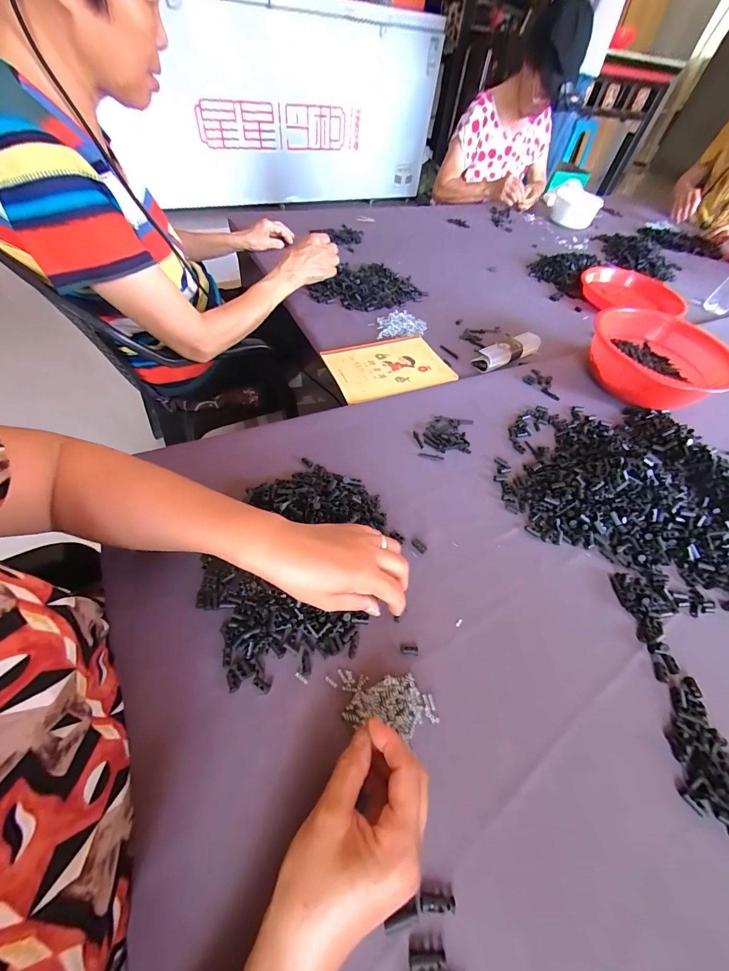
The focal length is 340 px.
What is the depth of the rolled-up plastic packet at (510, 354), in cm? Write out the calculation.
Opposite edges: (471, 365), (540, 338)
Actual size ≈ 14.5 cm
Size in pixels = √((540 - 471)² + (365 - 338)²) = 74 px
Depth = focal length × actual size / size in pixels = 340 × 14.5 / 74 = 66.6 cm
